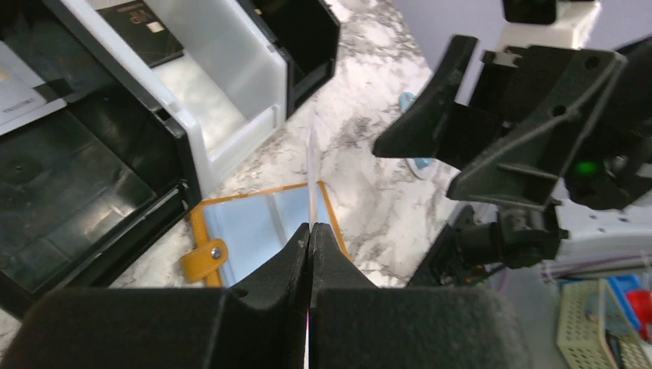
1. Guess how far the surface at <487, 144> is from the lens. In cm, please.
About 25.3 cm.
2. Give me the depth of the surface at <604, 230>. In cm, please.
About 39.8 cm.
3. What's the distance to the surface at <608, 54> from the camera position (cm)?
About 18.8 cm.
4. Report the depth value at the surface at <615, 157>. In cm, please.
About 28.4 cm.
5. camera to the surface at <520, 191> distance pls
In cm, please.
About 22.1 cm.
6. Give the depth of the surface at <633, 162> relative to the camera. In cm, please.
About 28.1 cm.
